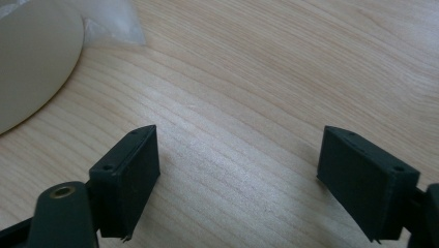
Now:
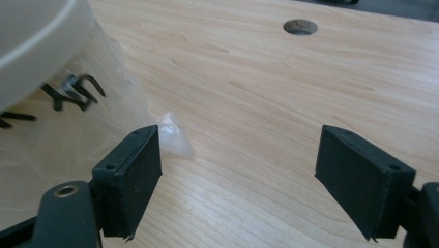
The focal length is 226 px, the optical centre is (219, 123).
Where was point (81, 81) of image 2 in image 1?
out of view
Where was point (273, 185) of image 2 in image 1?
[262, 94]
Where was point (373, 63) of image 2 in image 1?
out of view
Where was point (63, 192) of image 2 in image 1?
on the gripper
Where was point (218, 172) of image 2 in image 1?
[184, 72]
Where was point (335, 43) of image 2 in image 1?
out of view
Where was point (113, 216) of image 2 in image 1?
on the gripper
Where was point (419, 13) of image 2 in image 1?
out of view
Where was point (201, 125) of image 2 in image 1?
[165, 9]
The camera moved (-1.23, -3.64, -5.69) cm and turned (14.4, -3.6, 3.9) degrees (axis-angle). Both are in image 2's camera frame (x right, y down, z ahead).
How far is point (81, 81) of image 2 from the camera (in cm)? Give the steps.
Same point in image 1: out of view, so can't triangulate
Depth ≈ 10.2 cm
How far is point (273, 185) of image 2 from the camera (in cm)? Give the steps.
Same point in image 1: (262, 94)
Lens distortion: small
With the camera's turn undone = (262, 94) rotated by (-14.4, 3.6, -3.9) degrees = (277, 148)
Shift in y = 148 − 185 = -37 px
Pixels from centre = 148 − 123 = 25 px
Depth = (focal length × move down − pixels from centre × move ahead) / shift = (226 × (-3.64) − 25 × (-5.69)) / (-37) = (-822.64 − (-142.25)) / (-37) = -680.39 / (-37) = 18.4 cm
